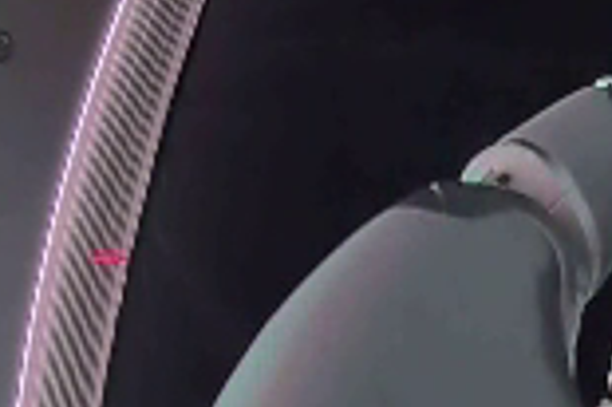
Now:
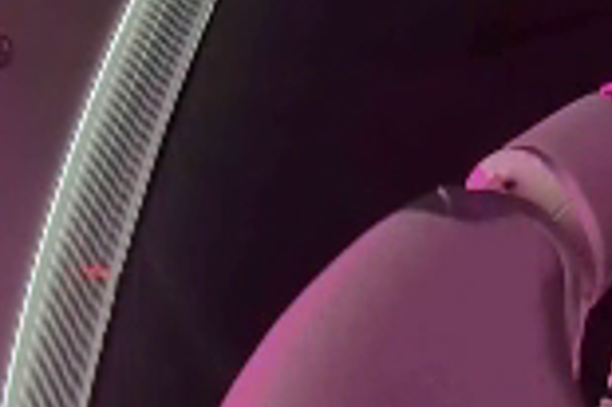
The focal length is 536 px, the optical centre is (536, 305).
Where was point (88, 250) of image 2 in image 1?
[95, 236]
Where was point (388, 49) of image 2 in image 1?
[389, 10]
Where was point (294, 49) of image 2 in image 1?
[294, 19]
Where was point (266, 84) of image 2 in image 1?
[268, 56]
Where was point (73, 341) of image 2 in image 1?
[84, 329]
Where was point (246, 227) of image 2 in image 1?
[254, 198]
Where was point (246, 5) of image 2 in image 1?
out of view
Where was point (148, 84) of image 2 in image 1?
[148, 68]
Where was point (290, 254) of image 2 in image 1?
[299, 220]
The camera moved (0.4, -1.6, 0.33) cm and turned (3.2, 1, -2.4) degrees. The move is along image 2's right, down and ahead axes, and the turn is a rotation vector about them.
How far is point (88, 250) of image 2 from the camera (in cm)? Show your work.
Match in image 1: (95, 236)
Lens distortion: too large to triangulate
Depth by eye ~ 108.9 cm
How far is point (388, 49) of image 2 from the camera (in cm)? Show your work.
Match in image 1: (389, 10)
Lens distortion: too large to triangulate
Depth by eye ~ 85.7 cm
